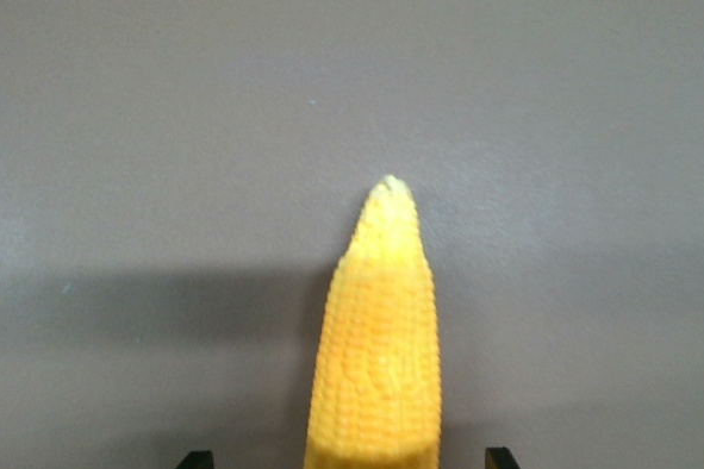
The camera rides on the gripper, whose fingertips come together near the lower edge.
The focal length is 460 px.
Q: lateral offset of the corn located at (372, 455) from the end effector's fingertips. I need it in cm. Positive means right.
0.8
